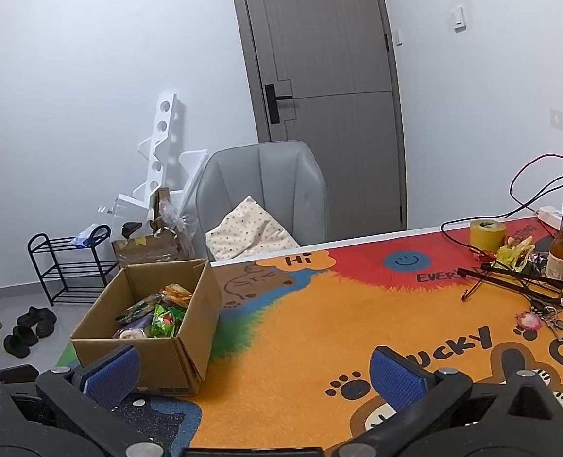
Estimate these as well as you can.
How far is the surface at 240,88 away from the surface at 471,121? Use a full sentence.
Measured in 3D, the distance from the surface at 240,88 to the surface at 471,121 is 129 centimeters.
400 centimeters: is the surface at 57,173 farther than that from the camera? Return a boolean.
false
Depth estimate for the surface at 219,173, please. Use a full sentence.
By my estimate, the surface at 219,173 is 133 centimeters from the camera.
